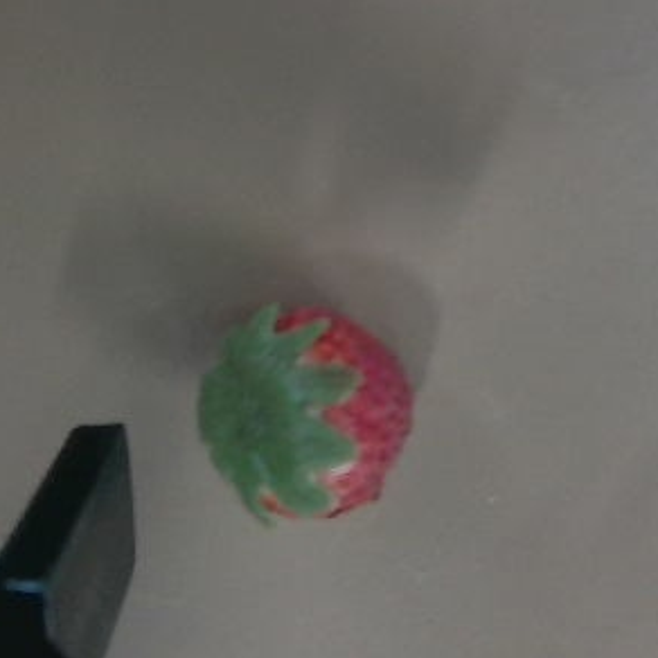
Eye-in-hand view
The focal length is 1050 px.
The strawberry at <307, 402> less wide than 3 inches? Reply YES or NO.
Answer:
YES.
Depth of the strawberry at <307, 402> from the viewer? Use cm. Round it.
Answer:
15
